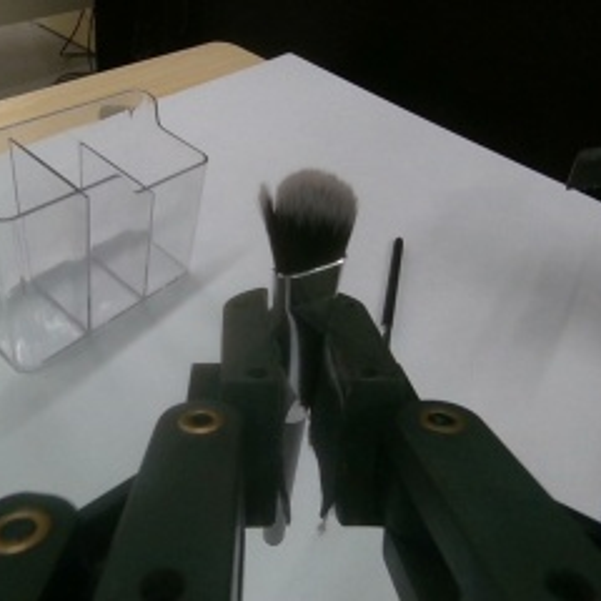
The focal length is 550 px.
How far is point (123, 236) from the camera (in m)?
0.275
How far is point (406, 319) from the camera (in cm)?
36.4
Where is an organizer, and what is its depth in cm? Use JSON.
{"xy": [66, 191], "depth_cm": 24.7}
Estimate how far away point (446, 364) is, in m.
0.341
